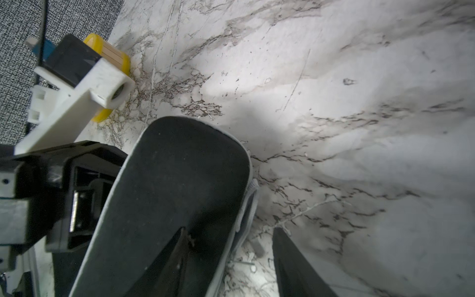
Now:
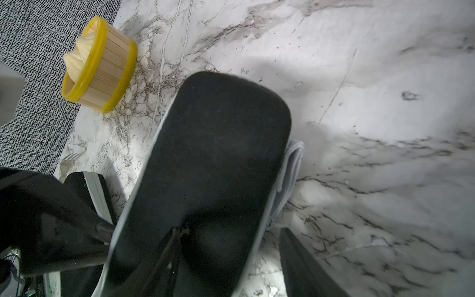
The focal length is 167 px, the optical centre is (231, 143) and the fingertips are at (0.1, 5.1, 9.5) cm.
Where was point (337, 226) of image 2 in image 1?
[300, 191]
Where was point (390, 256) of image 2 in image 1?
[339, 208]
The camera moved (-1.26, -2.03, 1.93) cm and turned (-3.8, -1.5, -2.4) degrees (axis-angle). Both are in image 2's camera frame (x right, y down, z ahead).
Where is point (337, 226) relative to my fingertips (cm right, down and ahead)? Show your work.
In image 1: (300, 191)
Lens distortion: small
With the camera's turn undone = (300, 191) rotated by (3.8, 1.5, 2.4) degrees = (302, 183)
Parallax in y = 183 − 226 = -43 px
Pixels from centre = 183 − 143 = 40 px
Depth = (focal length × move down − pixels from centre × move ahead) ÷ parallax = (167 × (-2.03) − 40 × 1.93) ÷ (-43) = (-339.01 − 77.2) ÷ (-43) = -416.21 ÷ (-43) = 9.7 cm
Right of the camera ≈ 6.2 cm
Down from the camera ≈ 4.5 cm
Offset = (right, down, depth) − fingertips = (6.2, 4.5, 9.7) − (0.1, 5.1, 9.5) = (6.1, -0.6, 0.2) cm
Between the fingers? no
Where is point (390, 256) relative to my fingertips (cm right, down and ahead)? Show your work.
In image 1: (339, 208)
Lens distortion: small
With the camera's turn undone = (339, 208) rotated by (3.8, 1.5, 2.4) degrees = (340, 201)
Parallax in y = 201 − 256 = -55 px
Pixels from centre = 201 − 143 = 58 px
Depth = (focal length × move down − pixels from centre × move ahead) ÷ parallax = (167 × (-2.03) − 58 × 1.93) ÷ (-55) = (-339.01 − 111.94) ÷ (-55) = -450.95 ÷ (-55) = 8.2 cm
Right of the camera ≈ 7.9 cm
Down from the camera ≈ 5.2 cm
Offset = (right, down, depth) − fingertips = (7.9, 5.2, 8.2) − (0.1, 5.1, 9.5) = (7.8, 0.1, -1.3) cm
Between the fingers? no
